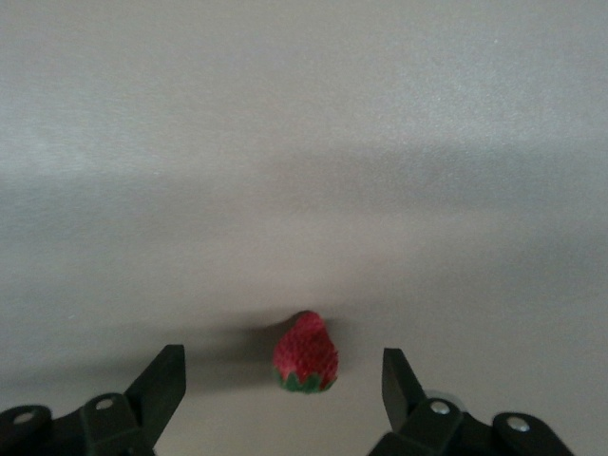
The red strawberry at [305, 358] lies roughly 13 millimeters from the fingertips.
